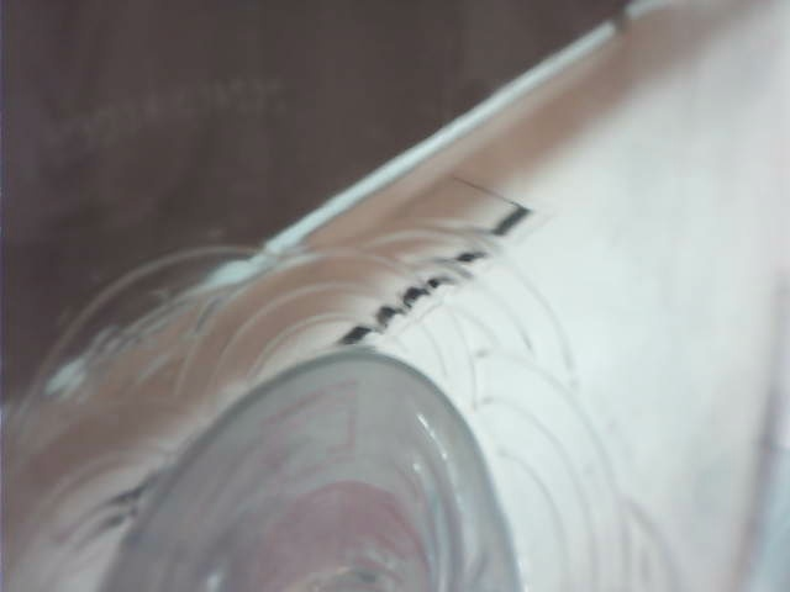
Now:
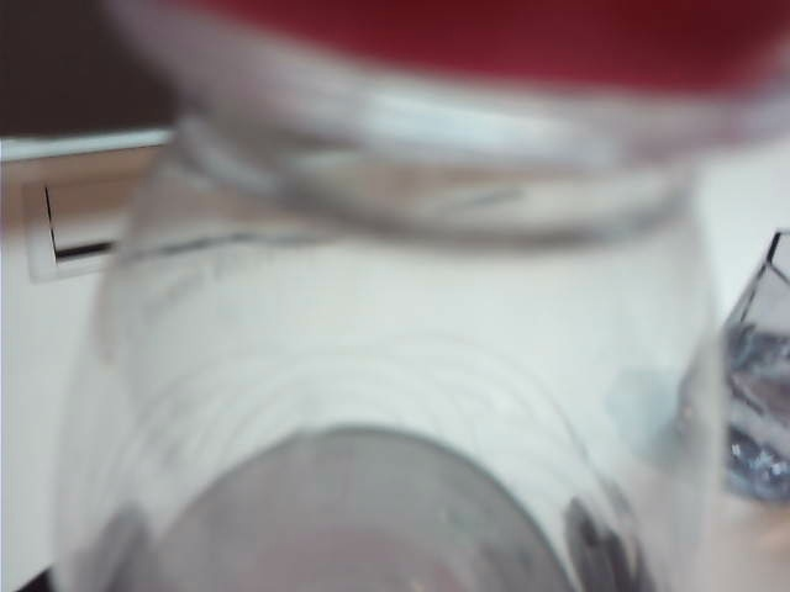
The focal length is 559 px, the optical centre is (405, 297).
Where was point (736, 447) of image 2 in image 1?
out of view
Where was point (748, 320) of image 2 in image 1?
out of view
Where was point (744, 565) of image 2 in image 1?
out of view
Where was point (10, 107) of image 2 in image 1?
out of view
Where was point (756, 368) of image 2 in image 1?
out of view
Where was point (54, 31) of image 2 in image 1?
out of view
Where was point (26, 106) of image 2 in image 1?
out of view
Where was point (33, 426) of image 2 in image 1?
out of view
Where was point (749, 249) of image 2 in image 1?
out of view
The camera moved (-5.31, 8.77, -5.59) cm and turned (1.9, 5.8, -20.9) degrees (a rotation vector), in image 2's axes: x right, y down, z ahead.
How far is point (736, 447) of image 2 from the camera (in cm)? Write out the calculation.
Match in image 1: out of view, so can't triangulate
Depth ≈ 25.1 cm
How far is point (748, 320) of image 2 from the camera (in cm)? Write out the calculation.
Match in image 1: out of view, so can't triangulate
Depth ≈ 22.4 cm
